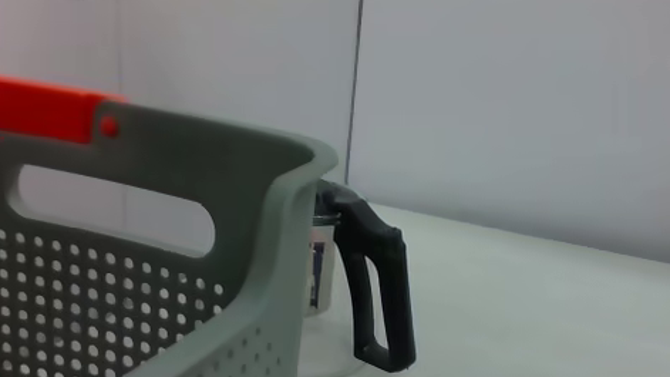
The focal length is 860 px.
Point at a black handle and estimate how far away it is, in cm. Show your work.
Location: (363, 235)
Edges: (356, 194), (395, 371)
Size in the image = sqrt((395 - 356)^2 + (371 - 194)^2) = 181 px
Actual size ≈ 11.4 cm
Distance from the camera = focal length * actual size / size in the image = 860 * 11.4 / 181 = 54.2 cm
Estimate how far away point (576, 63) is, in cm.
84.0
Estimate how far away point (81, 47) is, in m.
0.562
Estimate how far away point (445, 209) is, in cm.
94.0
